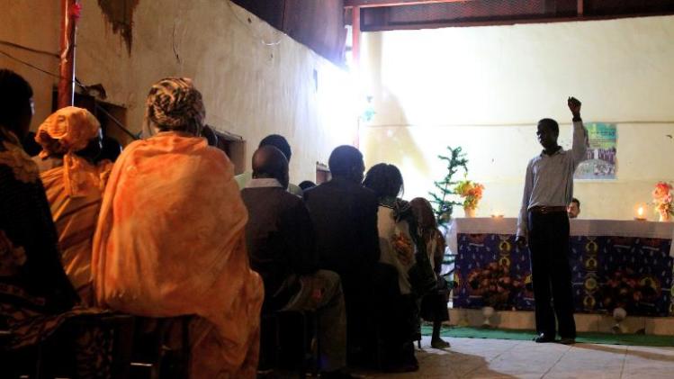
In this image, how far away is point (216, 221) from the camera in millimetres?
2924

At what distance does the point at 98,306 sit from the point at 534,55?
33.4 ft

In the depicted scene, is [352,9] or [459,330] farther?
[352,9]

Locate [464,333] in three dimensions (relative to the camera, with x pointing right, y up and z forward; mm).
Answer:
(1163, -1310, 7359)

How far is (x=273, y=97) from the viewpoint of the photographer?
32.4 ft

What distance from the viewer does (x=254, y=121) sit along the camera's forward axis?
9375mm

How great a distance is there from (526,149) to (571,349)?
616cm

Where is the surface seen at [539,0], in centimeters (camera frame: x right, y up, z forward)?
(301, 281, 1203)

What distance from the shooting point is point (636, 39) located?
1164 centimetres

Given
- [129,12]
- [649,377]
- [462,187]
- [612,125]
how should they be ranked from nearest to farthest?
[649,377], [129,12], [462,187], [612,125]

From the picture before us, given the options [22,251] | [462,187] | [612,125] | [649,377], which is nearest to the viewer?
[22,251]

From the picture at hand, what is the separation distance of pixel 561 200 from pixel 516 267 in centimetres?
116

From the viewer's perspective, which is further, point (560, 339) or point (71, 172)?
point (560, 339)

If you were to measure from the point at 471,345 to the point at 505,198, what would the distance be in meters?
5.76

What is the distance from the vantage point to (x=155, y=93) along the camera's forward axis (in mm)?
3070

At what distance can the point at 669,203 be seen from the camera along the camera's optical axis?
8719 mm

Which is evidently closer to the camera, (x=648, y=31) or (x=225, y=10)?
(x=225, y=10)

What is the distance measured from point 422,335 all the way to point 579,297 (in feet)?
5.19

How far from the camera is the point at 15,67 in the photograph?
5352mm

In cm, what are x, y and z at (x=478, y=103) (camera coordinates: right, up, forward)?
(213, 130, 1219)

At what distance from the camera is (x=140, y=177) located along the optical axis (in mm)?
2859

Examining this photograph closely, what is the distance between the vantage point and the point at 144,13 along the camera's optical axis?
6891 mm

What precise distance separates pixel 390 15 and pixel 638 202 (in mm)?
4632
